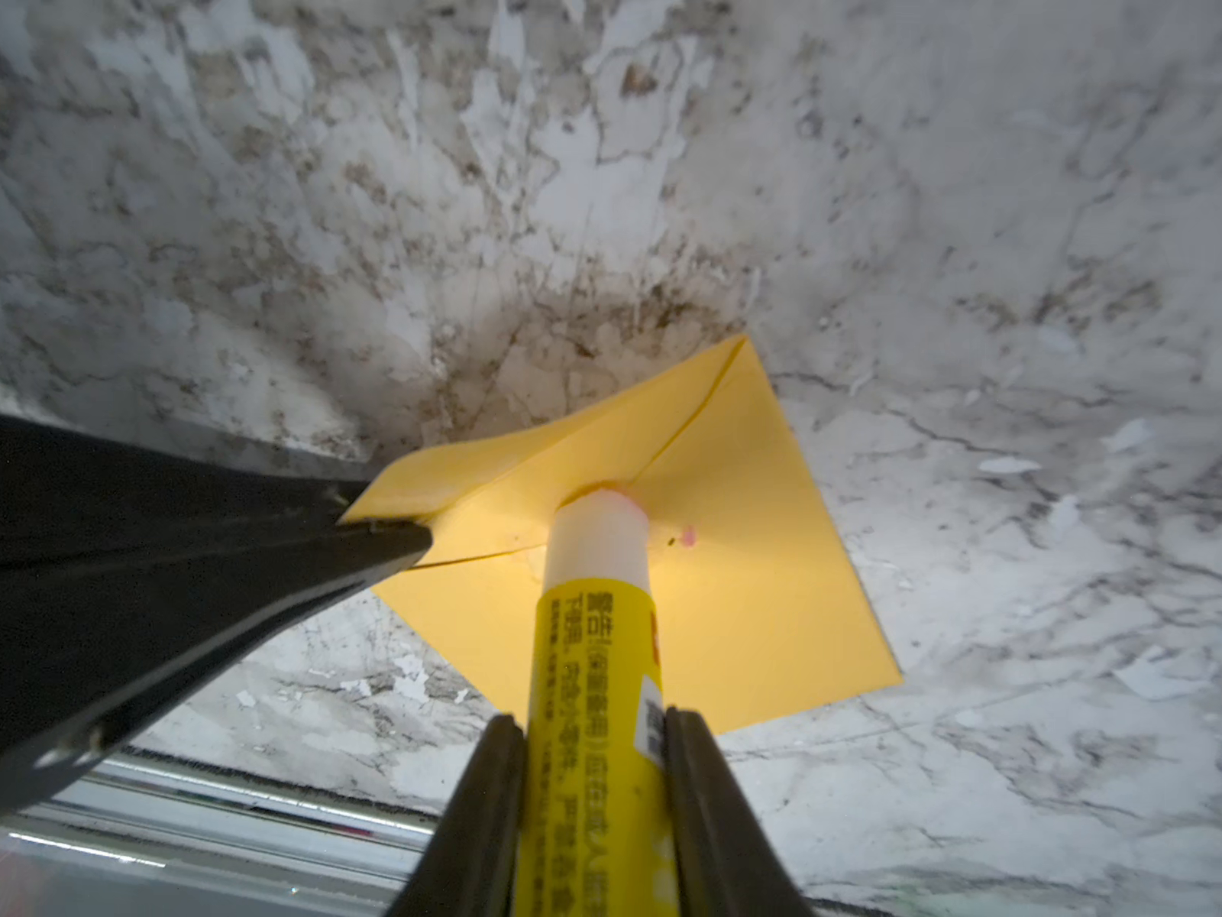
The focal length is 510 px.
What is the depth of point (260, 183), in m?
0.091
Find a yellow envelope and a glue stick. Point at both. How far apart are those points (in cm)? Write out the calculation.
Yellow envelope: pixel (774, 644), depth ≈ 13.6 cm
Glue stick: pixel (596, 848), depth ≈ 5.8 cm
Difference across the image ≈ 4.9 cm
Depth difference = 13.6 - 5.8 = 7.8 cm
Straight-line distance = √(difference across the image² + depth difference²) = √(4.9² + 7.8²) = 9.2 cm
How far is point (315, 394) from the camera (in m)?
0.111
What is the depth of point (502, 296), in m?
0.098
